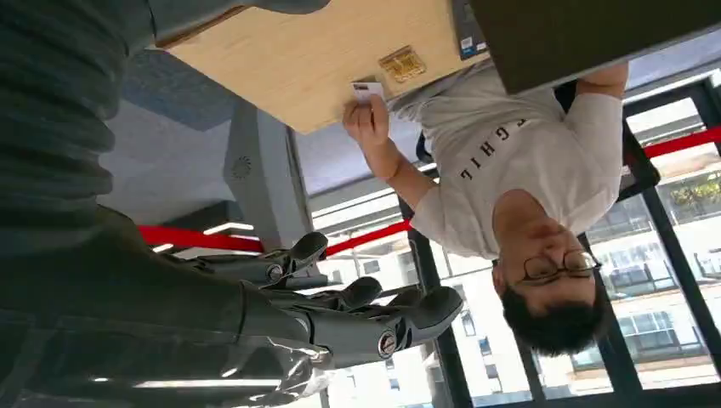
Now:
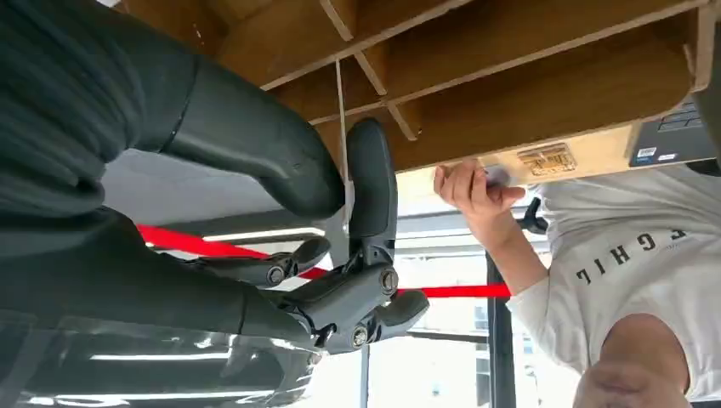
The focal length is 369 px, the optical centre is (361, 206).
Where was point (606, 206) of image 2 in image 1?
[466, 113]
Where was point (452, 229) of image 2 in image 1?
[366, 193]
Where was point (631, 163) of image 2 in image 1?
[462, 57]
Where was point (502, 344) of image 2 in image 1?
[430, 286]
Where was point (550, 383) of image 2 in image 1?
[476, 308]
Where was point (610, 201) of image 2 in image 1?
[469, 109]
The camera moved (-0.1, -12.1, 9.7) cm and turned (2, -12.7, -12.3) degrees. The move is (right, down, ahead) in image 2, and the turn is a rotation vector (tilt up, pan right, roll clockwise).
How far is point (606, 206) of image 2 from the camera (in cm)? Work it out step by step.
Match in image 1: (466, 113)
Lens distortion: small
Corrected for the turn = (466, 113) rotated by (-2, 12.7, 12.3) degrees = (579, 154)
Parallax in y = 154 - 206 = -52 px
Pixels from centre = 154 - 206 = -52 px
Depth = (focal length × move down - pixels from centre × move ahead) / parallax = (369 × (-12.1) - (-52) × 9.7) / (-52) = (-4464.9 - (-504.4)) / (-52) = -3960.5 / (-52) = 76.2 cm
